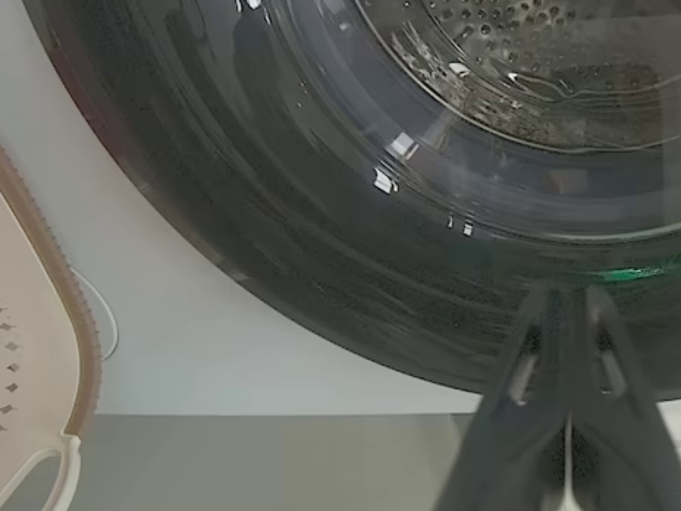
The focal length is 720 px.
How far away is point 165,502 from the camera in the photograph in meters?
0.909

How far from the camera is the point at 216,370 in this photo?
0.552 meters

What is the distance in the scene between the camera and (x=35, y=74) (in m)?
0.489

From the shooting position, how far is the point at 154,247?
518mm

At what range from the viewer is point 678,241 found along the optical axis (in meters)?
0.403

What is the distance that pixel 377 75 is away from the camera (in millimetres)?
424

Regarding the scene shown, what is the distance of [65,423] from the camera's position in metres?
0.542
